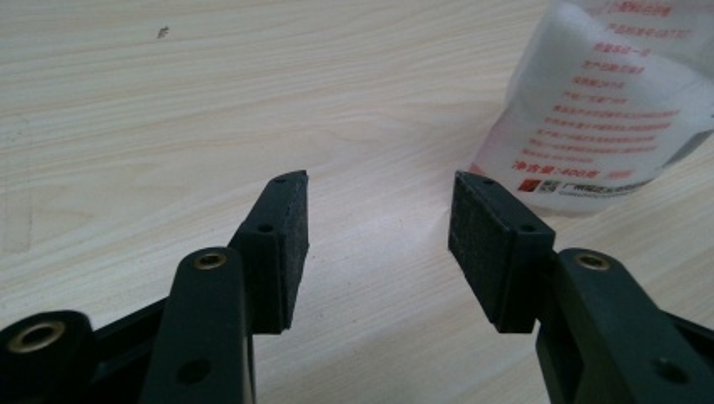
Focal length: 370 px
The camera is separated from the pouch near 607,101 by 13 centimetres.
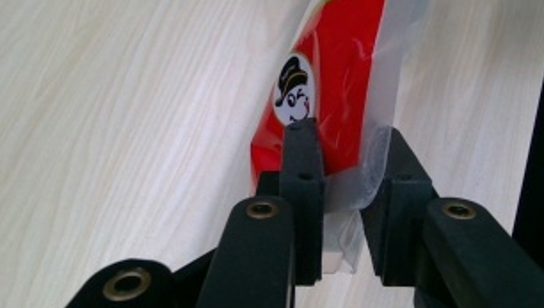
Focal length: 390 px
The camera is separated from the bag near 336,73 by 11 centimetres.
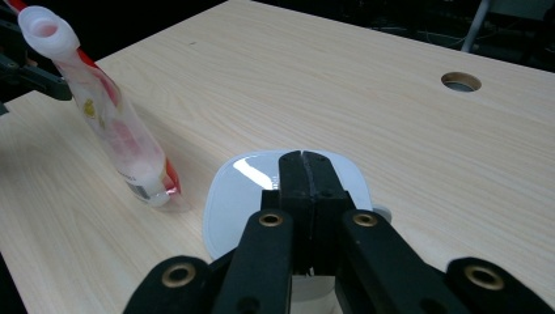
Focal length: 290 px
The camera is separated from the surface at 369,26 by 182 centimetres.
